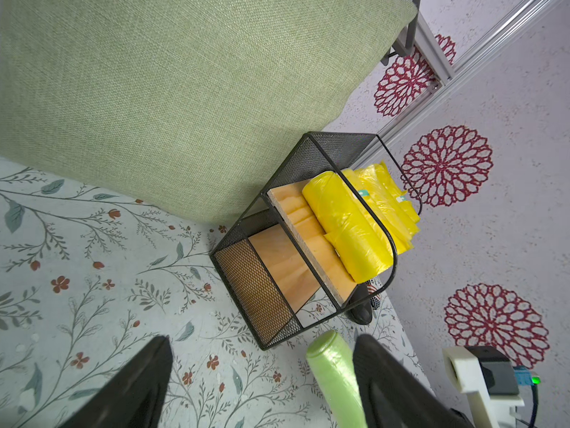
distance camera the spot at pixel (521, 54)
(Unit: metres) 0.592 metres
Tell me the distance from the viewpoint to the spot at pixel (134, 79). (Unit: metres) 0.209 metres
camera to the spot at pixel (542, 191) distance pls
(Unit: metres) 0.548 metres
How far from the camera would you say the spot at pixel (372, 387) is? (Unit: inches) 3.4 inches
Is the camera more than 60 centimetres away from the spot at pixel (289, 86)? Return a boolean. false
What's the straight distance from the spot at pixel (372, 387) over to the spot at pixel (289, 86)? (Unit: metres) 0.267 metres
